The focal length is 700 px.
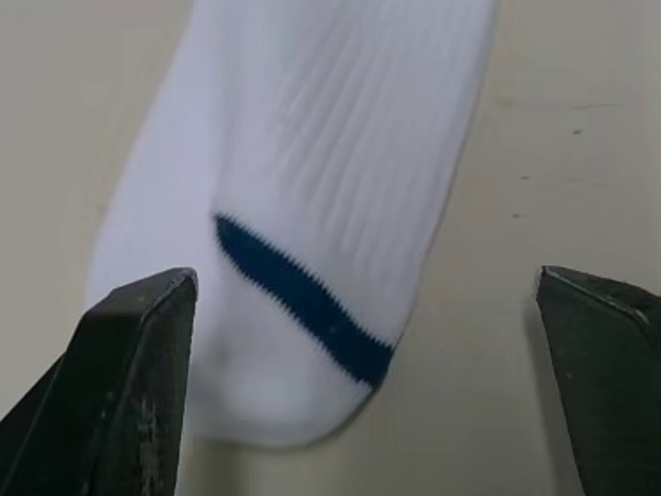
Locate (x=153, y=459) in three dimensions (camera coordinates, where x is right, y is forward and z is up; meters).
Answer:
(-0.019, 0.073, -0.022)

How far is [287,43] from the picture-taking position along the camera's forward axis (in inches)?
5.99

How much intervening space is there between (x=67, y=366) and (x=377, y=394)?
0.185ft

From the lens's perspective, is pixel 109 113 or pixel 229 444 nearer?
pixel 229 444

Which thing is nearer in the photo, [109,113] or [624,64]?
[624,64]

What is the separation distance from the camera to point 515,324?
110 mm

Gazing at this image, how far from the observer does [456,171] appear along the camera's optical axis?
0.411 feet

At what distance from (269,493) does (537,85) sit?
0.281 feet

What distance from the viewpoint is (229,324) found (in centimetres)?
12.3

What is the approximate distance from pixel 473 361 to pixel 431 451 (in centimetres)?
1.5

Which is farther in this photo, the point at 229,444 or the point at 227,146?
the point at 227,146

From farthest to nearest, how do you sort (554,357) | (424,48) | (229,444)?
(424,48) → (229,444) → (554,357)

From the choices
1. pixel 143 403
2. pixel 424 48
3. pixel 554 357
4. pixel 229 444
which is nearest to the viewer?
pixel 143 403

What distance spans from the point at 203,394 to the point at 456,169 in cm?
5.9

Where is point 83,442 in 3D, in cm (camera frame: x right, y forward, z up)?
(-2.1, 6.0, -1.7)

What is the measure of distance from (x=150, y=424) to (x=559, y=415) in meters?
0.06

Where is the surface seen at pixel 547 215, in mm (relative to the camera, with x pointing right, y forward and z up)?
(36, 117, 5)

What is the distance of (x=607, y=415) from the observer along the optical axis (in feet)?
0.26

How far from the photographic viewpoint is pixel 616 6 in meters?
0.13

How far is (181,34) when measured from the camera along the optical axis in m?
0.17

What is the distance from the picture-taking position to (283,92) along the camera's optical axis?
14.5cm

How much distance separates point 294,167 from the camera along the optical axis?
0.14m

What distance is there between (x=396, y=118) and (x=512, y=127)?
0.02 metres
